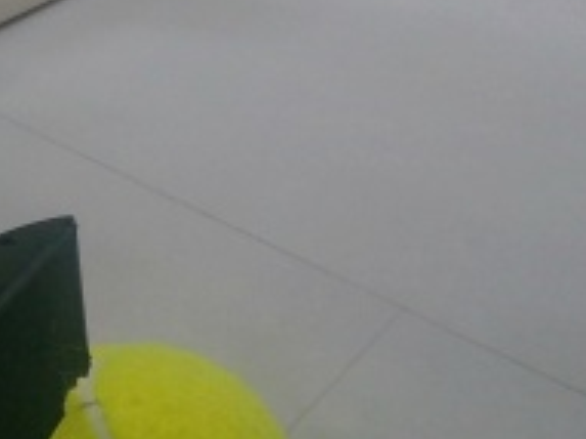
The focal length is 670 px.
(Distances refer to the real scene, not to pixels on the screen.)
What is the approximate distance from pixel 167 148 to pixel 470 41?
0.521 ft

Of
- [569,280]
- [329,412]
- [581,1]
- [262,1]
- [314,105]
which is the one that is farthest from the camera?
[262,1]

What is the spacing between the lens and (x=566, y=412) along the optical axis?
0.549 feet

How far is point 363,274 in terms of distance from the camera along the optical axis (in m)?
0.217

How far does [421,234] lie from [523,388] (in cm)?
6.8

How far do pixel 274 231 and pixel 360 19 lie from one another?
0.589ft

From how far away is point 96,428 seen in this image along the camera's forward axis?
91 mm

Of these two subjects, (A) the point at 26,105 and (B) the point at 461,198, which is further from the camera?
(A) the point at 26,105

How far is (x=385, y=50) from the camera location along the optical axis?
1.111ft

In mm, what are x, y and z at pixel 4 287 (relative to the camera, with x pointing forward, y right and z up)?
(76, -33, -8)

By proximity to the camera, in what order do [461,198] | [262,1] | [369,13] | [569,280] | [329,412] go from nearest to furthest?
[329,412] < [569,280] < [461,198] < [369,13] < [262,1]

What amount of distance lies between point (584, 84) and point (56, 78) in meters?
0.274

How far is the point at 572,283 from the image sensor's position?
7.87 inches

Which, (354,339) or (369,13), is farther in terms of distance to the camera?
(369,13)

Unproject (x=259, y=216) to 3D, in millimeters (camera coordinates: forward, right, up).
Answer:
(250, -13, 1)

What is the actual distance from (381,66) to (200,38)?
0.117m

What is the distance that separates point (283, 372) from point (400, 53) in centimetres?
19.9

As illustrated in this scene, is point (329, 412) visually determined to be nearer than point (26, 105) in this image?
Yes

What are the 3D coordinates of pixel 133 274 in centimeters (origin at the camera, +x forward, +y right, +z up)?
(23.5, -5.6, -1.9)

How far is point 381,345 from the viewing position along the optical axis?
0.634 ft

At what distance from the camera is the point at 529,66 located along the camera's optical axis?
304 mm

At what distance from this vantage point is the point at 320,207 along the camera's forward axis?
0.814 ft

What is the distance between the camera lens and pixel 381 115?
0.955 ft
